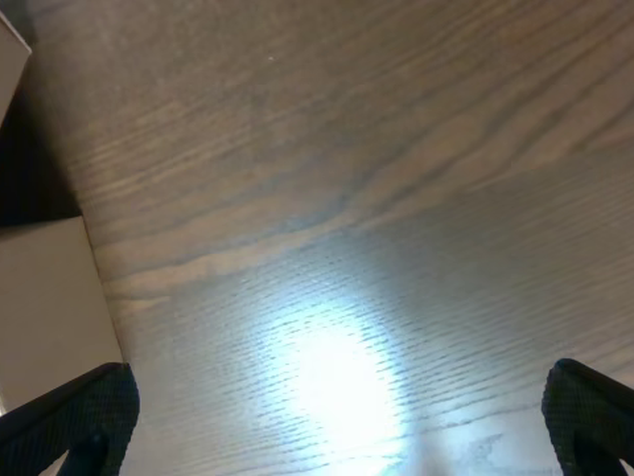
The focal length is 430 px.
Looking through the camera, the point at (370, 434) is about 12.6 in away.
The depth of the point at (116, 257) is 12.1 in.
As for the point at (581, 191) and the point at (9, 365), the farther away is the point at (581, 191).
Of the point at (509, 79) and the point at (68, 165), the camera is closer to the point at (509, 79).
